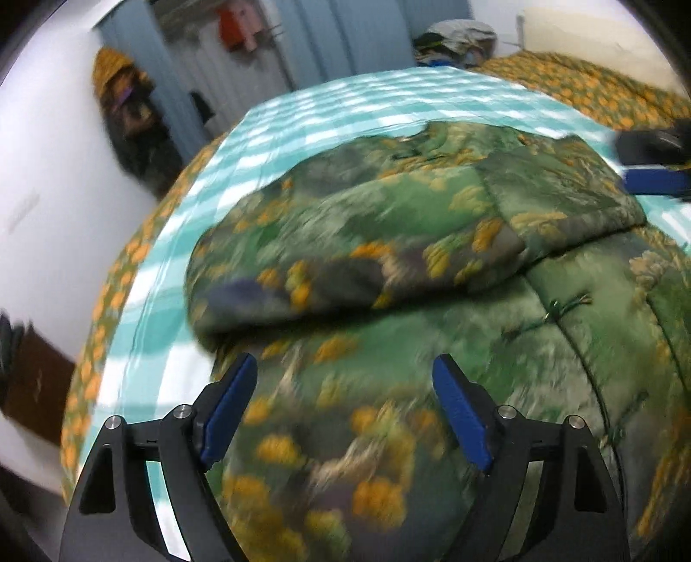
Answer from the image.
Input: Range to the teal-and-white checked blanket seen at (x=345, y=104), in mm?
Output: ~751 mm
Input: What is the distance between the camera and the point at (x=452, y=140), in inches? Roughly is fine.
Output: ~13 in
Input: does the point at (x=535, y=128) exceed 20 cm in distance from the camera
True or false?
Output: True
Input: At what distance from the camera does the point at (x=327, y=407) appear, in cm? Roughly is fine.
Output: ~14 cm
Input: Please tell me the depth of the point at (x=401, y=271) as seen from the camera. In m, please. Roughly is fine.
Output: ~0.17 m
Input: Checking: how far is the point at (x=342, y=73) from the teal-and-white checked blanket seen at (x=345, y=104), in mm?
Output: ~1475 mm
